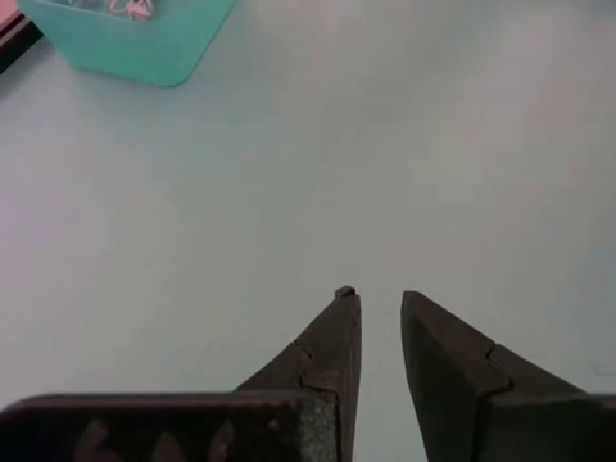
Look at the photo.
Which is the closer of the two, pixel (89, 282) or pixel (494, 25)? Of pixel (89, 282) and pixel (494, 25), the lower depth value goes to pixel (89, 282).
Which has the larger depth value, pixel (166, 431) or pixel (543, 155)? Out of pixel (166, 431) and pixel (543, 155), the one further from the camera is pixel (543, 155).
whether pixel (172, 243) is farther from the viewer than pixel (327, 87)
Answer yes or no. no
